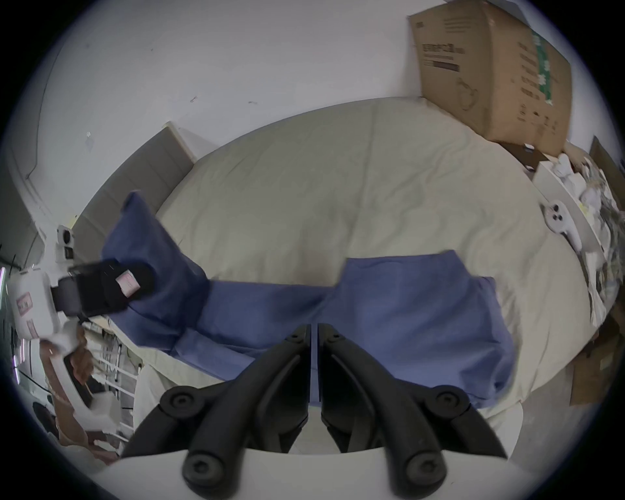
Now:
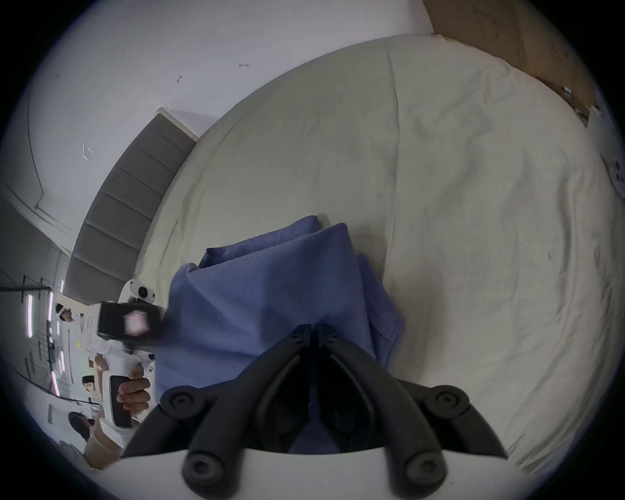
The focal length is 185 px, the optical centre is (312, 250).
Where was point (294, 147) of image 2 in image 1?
[290, 201]
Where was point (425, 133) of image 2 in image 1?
[375, 204]
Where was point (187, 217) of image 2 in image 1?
[195, 236]
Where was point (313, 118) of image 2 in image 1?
[305, 180]
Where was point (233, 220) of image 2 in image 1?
[244, 246]
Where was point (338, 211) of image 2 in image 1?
[316, 249]
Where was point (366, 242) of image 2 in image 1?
[330, 266]
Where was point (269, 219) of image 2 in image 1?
[272, 249]
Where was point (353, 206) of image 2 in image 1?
[324, 247]
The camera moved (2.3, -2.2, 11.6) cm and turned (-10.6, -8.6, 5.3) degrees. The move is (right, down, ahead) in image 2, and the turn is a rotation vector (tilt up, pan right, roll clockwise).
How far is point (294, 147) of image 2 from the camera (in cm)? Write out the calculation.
Match in image 1: (290, 201)
Lens distortion: too large to triangulate
Depth ≈ 22.9 cm
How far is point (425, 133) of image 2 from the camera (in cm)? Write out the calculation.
Match in image 1: (375, 204)
Lens distortion: too large to triangulate
Depth ≈ 13.8 cm
